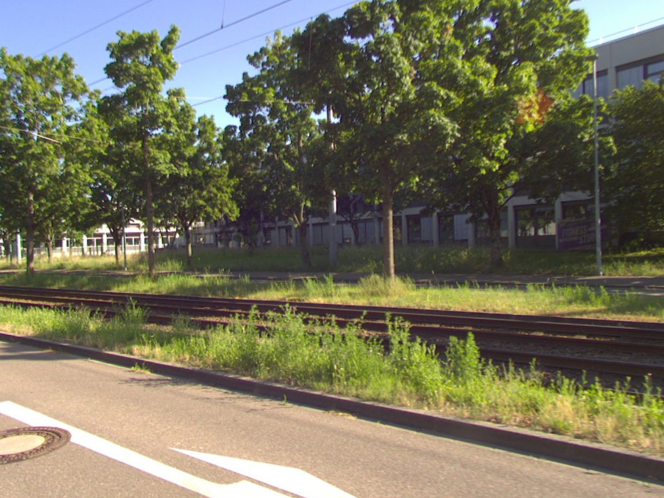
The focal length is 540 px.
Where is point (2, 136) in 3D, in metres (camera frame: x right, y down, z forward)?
(-17.36, -5.78, 26.81)

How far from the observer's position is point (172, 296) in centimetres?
1888

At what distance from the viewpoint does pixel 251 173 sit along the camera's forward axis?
103 feet

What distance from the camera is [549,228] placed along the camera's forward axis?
157 feet

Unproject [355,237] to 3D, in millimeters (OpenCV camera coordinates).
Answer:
(2334, -1161, 56060)

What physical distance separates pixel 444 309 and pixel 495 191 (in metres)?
15.4

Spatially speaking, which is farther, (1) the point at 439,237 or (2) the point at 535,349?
(1) the point at 439,237

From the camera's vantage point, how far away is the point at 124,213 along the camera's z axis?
44.6 m

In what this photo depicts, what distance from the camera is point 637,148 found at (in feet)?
88.0

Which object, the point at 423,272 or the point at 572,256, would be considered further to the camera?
the point at 572,256

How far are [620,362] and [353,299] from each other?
876 cm

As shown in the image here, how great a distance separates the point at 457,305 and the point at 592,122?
14885 millimetres

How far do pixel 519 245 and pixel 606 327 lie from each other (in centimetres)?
2775

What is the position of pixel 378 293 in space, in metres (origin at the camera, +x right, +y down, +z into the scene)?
(1.27, 1.25, 15.68)

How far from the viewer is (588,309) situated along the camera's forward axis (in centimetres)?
1211

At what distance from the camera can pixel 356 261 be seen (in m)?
36.0

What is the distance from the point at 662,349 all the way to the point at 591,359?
5.82 feet

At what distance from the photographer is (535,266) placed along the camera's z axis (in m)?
29.1

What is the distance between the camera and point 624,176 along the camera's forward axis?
28.5 m

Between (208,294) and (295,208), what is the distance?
2067 centimetres

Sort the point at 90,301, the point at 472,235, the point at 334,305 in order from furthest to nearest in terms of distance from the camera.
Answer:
1. the point at 472,235
2. the point at 90,301
3. the point at 334,305

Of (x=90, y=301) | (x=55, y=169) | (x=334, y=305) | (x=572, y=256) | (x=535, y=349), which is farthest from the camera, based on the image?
(x=572, y=256)

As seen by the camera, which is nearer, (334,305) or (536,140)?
(334,305)
